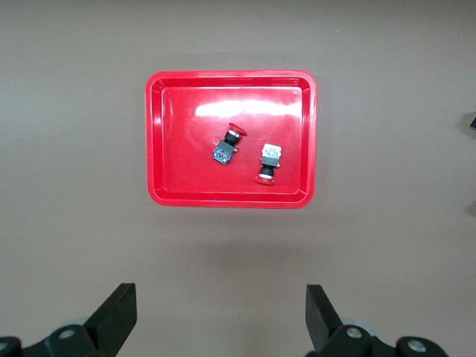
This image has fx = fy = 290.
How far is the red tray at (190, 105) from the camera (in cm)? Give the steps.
Real span ~ 32.9 cm
Edge pixels: (146, 139), (314, 139)
Span in pixels = 314 - 146 = 168 px
Distance from the camera = focal length * real span / span in pixels = 290 * 32.9 / 168 = 56.8 cm
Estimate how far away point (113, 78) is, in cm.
59.4
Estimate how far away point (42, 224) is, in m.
0.642
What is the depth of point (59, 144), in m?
0.618
